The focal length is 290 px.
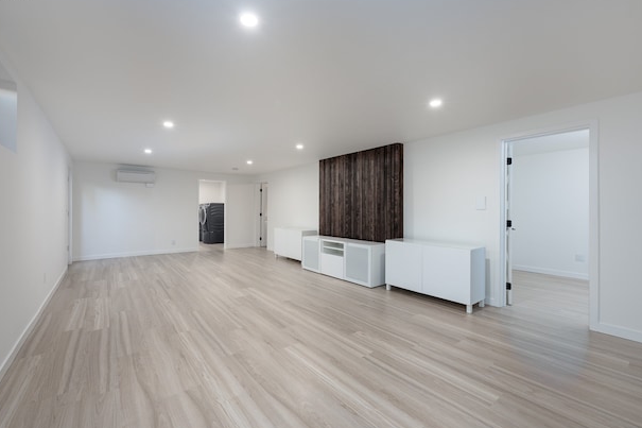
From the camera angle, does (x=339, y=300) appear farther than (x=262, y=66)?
Yes

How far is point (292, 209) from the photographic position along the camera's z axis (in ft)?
25.0

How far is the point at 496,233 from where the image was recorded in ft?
12.0

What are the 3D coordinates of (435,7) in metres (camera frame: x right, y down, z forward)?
(0.61, -1.10, 1.56)

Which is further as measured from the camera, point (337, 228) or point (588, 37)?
point (337, 228)

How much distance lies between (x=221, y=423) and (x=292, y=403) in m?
0.41

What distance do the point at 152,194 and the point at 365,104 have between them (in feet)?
21.5

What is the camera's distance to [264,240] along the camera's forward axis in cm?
920

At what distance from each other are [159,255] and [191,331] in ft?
17.5

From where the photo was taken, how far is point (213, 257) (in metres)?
7.07

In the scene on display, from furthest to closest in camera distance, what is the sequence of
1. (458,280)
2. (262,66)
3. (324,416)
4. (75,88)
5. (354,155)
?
(354,155)
(458,280)
(75,88)
(262,66)
(324,416)

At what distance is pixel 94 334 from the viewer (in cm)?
279

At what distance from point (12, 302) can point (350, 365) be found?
273cm

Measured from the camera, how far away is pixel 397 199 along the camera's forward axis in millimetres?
4596

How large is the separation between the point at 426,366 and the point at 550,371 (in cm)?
91

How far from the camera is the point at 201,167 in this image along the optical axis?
24.4 feet

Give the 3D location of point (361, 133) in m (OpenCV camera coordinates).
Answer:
(0.56, -1.13, 4.07)

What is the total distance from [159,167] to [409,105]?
22.1 ft

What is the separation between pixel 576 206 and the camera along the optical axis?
5168 millimetres

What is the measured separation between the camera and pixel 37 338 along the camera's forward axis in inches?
106

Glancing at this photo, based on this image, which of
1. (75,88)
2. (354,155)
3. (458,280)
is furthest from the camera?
(354,155)

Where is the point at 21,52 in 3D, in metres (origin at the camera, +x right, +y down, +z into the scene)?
(-2.07, -1.12, 2.04)
